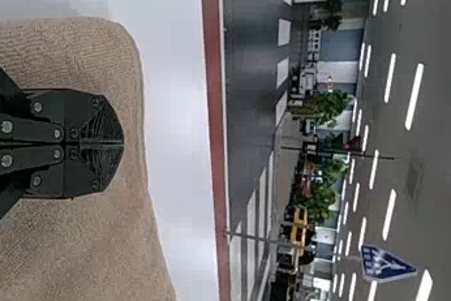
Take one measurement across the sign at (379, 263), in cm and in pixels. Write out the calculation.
Actual size ≈ 44.0 cm
Edge pixels: (361, 263), (407, 263)
Apparent size = 407 - 361 = 46 px
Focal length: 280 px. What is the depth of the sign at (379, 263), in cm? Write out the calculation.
Depth = focal length · actual size / apparent size = 280 · 44.0 / 46 = 267.8 cm
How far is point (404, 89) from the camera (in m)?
6.183
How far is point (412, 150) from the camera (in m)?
5.275
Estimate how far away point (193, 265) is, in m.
0.476
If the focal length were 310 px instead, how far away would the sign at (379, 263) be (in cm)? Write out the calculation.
Depth = focal length · actual size / apparent size = 310 · 44.0 / 46 = 296.5 cm
